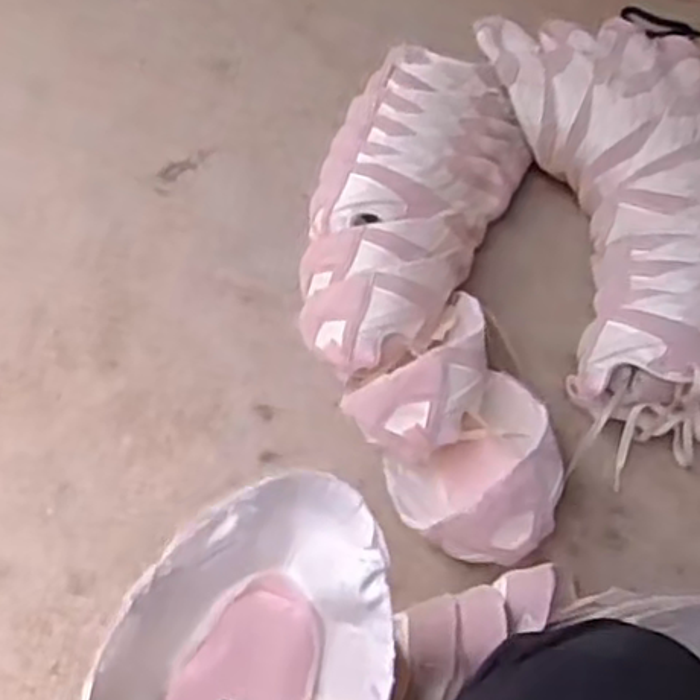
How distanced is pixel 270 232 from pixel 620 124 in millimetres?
402

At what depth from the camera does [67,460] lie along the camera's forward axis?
3.227 feet

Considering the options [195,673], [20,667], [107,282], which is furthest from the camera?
[107,282]

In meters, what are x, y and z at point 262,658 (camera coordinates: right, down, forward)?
(-0.051, 0.180, 0.576)

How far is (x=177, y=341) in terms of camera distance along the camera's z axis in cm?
104.1

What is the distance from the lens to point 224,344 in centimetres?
103.1

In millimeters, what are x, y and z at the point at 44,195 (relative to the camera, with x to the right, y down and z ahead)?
(-346, -174, 1173)

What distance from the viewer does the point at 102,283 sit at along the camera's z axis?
108.7cm

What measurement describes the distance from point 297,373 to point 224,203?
273 mm

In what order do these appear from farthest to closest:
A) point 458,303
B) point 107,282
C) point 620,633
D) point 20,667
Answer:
1. point 107,282
2. point 458,303
3. point 20,667
4. point 620,633

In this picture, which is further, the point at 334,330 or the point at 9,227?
the point at 9,227

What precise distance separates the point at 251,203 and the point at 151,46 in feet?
0.881

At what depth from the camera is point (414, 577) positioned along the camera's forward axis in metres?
0.899

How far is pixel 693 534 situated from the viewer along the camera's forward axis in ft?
3.075

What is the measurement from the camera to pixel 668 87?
103.7 centimetres

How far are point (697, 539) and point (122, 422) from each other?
572 millimetres

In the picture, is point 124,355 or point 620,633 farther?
point 124,355

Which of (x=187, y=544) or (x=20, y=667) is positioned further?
(x=20, y=667)

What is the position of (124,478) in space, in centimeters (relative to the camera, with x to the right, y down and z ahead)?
(-21.8, 12.5, 97.3)

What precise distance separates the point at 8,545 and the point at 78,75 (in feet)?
2.040

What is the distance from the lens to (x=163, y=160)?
1.196 m

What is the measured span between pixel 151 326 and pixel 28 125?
0.353 meters

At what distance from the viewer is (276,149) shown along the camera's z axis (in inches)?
47.95
